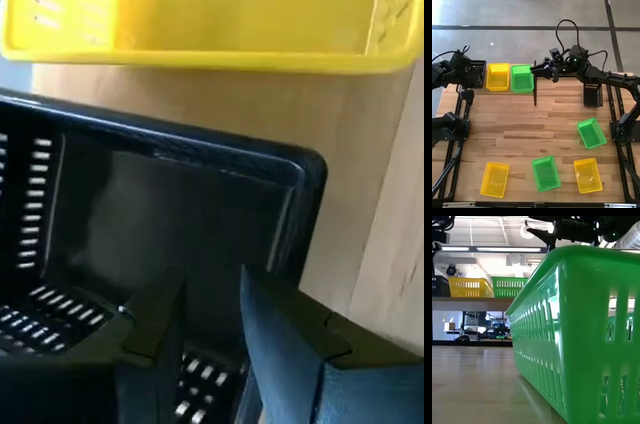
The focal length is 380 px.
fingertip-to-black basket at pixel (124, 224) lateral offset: left: 4.5 cm
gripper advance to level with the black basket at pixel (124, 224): 10.7 cm
